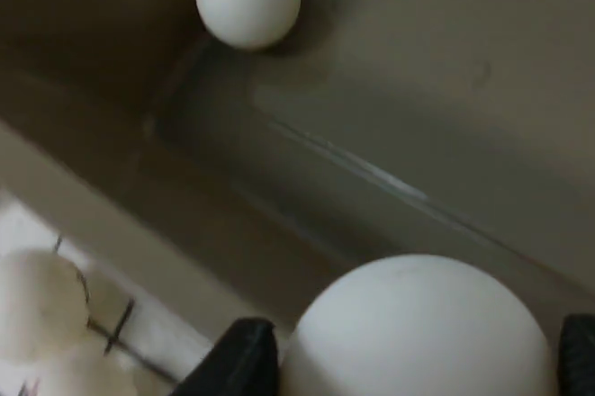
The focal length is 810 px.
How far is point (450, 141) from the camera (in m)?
0.285
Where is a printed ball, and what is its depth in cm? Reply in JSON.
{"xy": [419, 377], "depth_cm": 10.3}
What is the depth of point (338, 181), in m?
0.293
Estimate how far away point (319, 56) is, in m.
0.319
